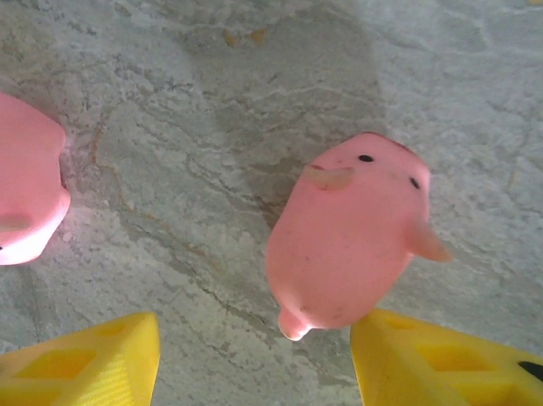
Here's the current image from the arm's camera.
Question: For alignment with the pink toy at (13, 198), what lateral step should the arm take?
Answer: Left: 59 mm.

